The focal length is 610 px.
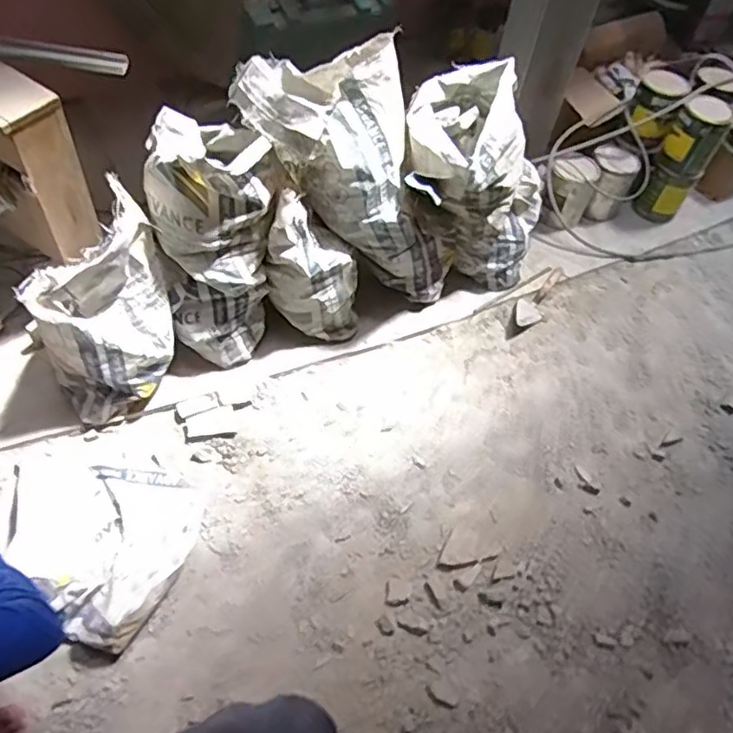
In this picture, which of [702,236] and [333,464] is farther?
[702,236]

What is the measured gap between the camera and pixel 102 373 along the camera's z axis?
1.52 m

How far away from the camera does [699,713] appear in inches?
54.03

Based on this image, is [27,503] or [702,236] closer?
[27,503]

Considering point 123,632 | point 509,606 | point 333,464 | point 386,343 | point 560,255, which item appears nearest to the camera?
point 123,632

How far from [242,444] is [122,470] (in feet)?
1.02

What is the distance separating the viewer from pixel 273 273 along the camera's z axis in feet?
5.42

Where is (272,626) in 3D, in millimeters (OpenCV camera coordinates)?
(-220, 610, 1424)

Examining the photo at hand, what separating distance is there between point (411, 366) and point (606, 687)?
0.98 metres

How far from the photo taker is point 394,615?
144.7cm

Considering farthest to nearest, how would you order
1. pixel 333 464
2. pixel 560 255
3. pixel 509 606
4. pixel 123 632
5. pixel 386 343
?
pixel 560 255
pixel 386 343
pixel 333 464
pixel 509 606
pixel 123 632

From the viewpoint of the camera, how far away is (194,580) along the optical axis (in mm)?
1462

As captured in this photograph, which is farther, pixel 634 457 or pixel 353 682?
pixel 634 457

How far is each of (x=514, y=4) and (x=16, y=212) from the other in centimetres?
150.9

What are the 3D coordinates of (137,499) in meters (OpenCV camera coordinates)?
(-0.570, 0.331, 1.512)

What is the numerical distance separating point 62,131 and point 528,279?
1.47m

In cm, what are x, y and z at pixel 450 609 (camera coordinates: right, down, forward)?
(20.1, 58.6, 146.5)

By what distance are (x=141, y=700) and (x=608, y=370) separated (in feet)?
5.16

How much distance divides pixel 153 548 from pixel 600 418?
1.29 meters

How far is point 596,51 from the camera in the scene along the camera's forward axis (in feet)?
8.04

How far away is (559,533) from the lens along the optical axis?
1.59m

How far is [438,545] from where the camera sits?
5.081 ft

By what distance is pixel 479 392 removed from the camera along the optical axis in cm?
185.5
